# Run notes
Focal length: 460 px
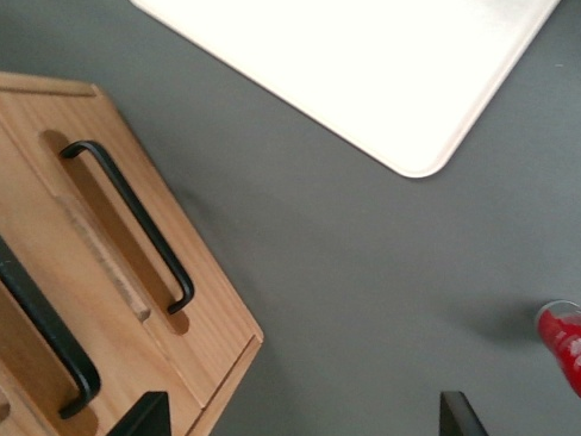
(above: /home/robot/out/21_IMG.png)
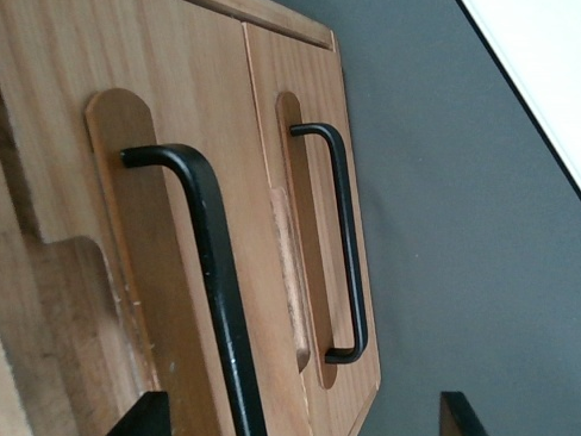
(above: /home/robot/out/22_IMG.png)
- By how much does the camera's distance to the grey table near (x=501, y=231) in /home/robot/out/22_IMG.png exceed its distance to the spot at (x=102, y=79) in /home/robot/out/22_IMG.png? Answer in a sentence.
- The distance from the camera to the grey table near (x=501, y=231) in /home/robot/out/22_IMG.png exceeds that to the spot at (x=102, y=79) in /home/robot/out/22_IMG.png by 21.3cm.
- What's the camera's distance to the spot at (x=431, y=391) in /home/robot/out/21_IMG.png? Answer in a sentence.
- The distance from the camera to the spot at (x=431, y=391) in /home/robot/out/21_IMG.png is 52.8cm.
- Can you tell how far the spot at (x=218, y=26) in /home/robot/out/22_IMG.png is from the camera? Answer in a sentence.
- Looking through the camera, the spot at (x=218, y=26) in /home/robot/out/22_IMG.png is about 24.0cm away.
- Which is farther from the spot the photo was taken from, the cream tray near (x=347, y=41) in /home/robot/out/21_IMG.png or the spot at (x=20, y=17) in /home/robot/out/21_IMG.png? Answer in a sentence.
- Between the cream tray near (x=347, y=41) in /home/robot/out/21_IMG.png and the spot at (x=20, y=17) in /home/robot/out/21_IMG.png, the more distant from the lens is the spot at (x=20, y=17) in /home/robot/out/21_IMG.png.
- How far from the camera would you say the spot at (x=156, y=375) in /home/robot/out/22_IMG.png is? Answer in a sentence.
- Looking through the camera, the spot at (x=156, y=375) in /home/robot/out/22_IMG.png is about 17.5cm away.
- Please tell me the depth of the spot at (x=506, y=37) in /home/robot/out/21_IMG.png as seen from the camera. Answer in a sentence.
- The distance from the camera to the spot at (x=506, y=37) in /home/robot/out/21_IMG.png is 42.9cm.
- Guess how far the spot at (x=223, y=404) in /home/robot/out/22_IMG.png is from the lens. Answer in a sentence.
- The depth at the spot at (x=223, y=404) in /home/robot/out/22_IMG.png is 20.7cm.
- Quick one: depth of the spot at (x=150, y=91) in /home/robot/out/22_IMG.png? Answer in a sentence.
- From where the picture was taken, the spot at (x=150, y=91) in /home/robot/out/22_IMG.png is about 19.1cm away.
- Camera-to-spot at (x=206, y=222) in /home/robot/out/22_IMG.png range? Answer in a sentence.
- The depth of the spot at (x=206, y=222) in /home/robot/out/22_IMG.png is 16.2cm.
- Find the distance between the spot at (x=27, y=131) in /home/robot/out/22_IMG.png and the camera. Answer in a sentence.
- The spot at (x=27, y=131) in /home/robot/out/22_IMG.png appears at a camera distance of 14.4cm.
